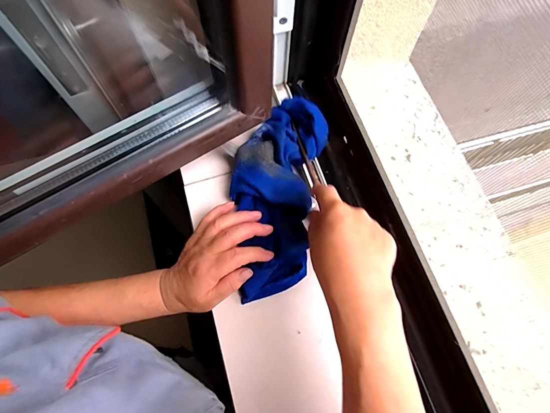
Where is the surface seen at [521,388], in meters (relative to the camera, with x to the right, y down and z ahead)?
(0.269, 0.199, 0.360)

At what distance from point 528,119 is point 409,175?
6.664 feet

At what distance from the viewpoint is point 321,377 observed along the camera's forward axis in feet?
1.15

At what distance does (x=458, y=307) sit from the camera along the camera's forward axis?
0.38m

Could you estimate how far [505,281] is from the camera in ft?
1.36

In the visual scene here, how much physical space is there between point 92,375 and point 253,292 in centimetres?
16.7

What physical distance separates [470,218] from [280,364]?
306 mm

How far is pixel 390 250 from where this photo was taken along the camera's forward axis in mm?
290

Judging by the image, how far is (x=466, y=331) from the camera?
37.2 cm

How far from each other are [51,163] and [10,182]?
0.135ft

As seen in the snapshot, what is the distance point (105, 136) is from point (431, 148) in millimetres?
424

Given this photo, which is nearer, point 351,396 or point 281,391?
point 351,396

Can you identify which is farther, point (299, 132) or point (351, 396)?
point (299, 132)

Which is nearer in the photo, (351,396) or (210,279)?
(351,396)

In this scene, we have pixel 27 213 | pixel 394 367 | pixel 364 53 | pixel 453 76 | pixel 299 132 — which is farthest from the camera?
pixel 453 76

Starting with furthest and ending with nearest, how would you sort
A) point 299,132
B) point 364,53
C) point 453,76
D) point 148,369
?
point 453,76 → point 364,53 → point 299,132 → point 148,369

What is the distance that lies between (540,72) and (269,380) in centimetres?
220.2

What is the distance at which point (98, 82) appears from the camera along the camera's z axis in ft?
1.40

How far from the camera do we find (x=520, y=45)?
172.1 cm

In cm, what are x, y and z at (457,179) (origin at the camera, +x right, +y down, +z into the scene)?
(25.5, -3.8, 46.1)

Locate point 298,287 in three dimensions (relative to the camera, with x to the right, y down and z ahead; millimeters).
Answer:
(27, 93, 377)

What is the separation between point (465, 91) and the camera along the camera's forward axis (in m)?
1.96

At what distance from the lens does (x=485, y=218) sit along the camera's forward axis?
443 mm
